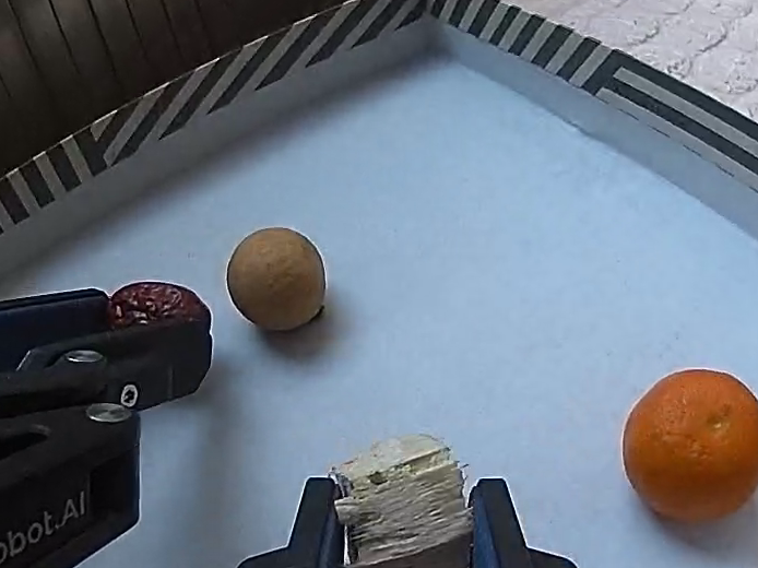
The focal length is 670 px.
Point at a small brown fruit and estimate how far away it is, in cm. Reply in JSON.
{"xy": [275, 277], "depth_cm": 16.7}
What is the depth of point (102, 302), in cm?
16.4
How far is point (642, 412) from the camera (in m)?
0.130
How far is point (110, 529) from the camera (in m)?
0.093
